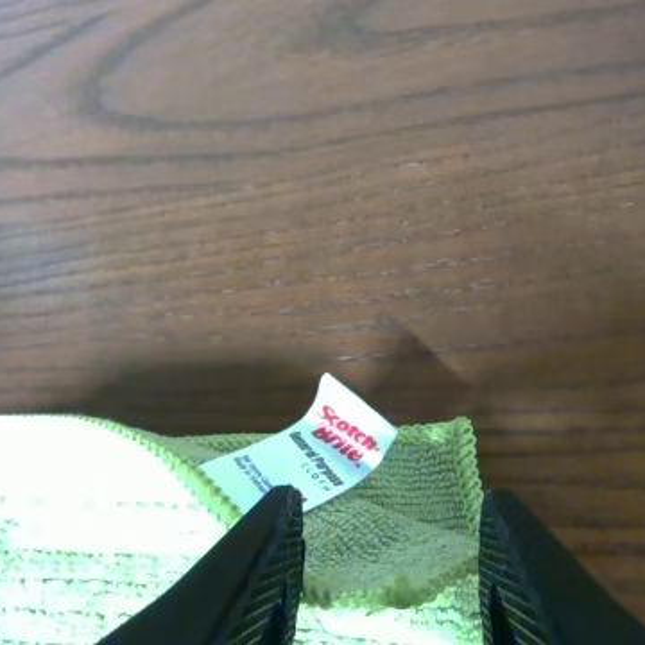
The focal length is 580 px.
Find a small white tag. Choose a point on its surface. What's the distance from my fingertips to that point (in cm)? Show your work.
Where the fingertips would meet: pixel (387, 533), depth ~ 9.5 cm
Small white tag: pixel (325, 454), depth ~ 13.5 cm
Forward = object depth - fingertip depth = 13.5 - 9.5 = 4.0 cm
Right of the fingertips ~ -1.5 cm
Down from the fingertips ~ -0.4 cm
Straight-line distance = sqrt(forward**2 + right**2 + down**2) = sqrt(4.0**2 + (-1.5)**2 + (-0.4)**2) = 4.3 cm
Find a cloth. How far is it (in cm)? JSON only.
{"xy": [9, 534], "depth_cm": 15.3}
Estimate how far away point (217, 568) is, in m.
0.066
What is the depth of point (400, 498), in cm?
12.9
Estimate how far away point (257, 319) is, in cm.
16.9
